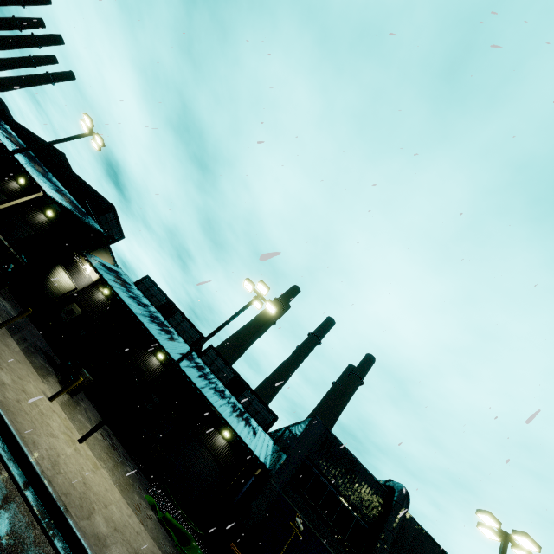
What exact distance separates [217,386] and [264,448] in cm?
660

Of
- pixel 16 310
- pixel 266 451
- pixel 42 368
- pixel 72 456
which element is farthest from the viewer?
pixel 266 451

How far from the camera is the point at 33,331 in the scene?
18.3 metres

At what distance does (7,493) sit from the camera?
5.51 meters

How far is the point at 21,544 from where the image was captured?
492 centimetres

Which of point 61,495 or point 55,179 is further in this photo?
point 55,179

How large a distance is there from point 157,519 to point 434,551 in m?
17.6

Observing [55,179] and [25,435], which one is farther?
[55,179]

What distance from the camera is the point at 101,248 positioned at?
88.3 ft

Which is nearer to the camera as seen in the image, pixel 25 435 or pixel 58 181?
pixel 25 435

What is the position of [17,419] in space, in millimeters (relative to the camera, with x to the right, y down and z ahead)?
(-6884, 3781, 7355)

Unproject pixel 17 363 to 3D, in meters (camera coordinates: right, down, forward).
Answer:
(-9.81, 3.29, 10.48)

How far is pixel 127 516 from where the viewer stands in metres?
9.46

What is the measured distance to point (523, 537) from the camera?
11.3m

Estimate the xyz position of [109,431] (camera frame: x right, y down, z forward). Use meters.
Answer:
(-10.59, 9.77, 17.52)

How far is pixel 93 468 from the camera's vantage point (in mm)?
9734

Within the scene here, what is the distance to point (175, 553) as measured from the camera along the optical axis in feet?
38.9

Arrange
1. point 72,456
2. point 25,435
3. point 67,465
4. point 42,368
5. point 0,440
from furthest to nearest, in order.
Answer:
point 42,368 → point 72,456 → point 67,465 → point 25,435 → point 0,440

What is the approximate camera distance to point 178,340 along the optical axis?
88.4 feet

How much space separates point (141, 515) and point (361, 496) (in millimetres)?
14060

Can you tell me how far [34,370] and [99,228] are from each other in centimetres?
1736

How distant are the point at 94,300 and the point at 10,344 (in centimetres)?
1845

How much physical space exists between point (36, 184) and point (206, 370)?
19834 millimetres
